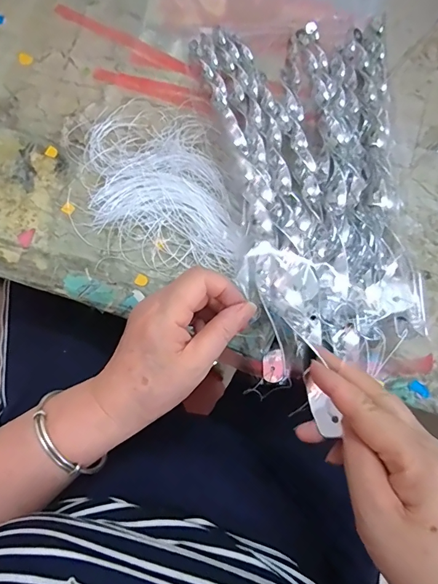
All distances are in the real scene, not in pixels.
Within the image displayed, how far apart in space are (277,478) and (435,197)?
30.8 cm

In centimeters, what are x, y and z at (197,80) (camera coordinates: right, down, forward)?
(-2.2, -21.3, 41.7)

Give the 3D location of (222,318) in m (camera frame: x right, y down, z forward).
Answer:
(0.003, 0.018, 0.284)

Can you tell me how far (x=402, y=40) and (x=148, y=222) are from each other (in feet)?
1.096

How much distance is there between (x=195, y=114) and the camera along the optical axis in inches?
16.09

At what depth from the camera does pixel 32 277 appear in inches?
14.79

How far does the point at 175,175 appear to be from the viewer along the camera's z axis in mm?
393

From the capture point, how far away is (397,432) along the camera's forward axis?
21.9 centimetres

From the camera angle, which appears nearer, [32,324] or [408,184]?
[408,184]

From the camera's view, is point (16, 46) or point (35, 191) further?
point (16, 46)

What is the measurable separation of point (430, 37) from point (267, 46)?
17.6cm

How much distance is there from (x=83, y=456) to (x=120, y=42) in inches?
16.14

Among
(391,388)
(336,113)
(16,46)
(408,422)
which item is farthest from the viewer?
(16,46)

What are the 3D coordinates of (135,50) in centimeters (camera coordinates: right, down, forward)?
(-8.7, -25.2, 43.1)

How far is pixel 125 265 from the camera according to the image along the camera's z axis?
373 mm

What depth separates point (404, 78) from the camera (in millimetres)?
432

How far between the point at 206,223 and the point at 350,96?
0.186 m

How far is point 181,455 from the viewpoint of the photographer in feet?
1.180

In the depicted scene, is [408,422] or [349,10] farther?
[349,10]

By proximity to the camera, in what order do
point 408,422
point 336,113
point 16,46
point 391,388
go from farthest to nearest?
point 16,46 > point 336,113 > point 391,388 > point 408,422

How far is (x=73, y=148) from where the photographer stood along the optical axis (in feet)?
1.319

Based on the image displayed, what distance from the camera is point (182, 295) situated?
0.868 ft

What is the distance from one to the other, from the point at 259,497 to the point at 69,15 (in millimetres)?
527
